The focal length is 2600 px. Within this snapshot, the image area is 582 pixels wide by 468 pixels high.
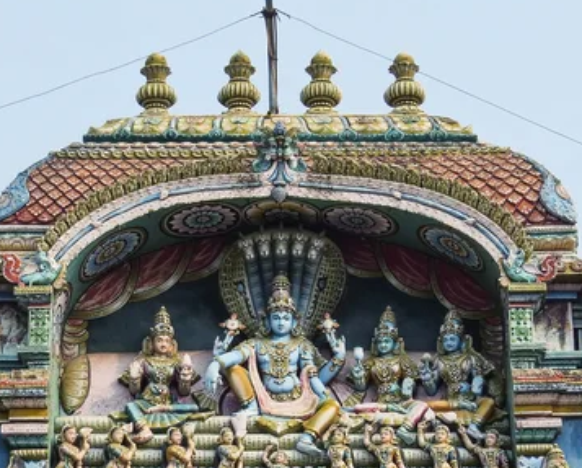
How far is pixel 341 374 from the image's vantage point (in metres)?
20.1

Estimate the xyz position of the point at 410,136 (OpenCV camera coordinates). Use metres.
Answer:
(0.95, -0.78, 20.74)

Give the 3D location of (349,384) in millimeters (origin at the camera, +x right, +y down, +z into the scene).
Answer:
(452, 1156, 19993)

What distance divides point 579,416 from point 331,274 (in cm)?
241

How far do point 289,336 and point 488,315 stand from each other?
1.56 meters

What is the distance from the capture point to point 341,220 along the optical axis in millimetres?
20284

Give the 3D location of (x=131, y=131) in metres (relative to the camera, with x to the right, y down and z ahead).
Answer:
(-1.29, -0.83, 20.97)

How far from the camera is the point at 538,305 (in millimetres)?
19486

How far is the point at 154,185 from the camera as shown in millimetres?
19829

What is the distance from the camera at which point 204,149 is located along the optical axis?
67.8 ft

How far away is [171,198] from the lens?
19.8 meters

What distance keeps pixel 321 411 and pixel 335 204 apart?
1.64 meters

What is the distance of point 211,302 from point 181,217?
32.4 inches

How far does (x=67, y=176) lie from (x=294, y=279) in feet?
6.41

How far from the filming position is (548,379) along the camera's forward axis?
19.1 metres

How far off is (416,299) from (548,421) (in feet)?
6.07

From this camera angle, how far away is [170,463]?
1909 centimetres

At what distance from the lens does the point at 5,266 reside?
64.2ft
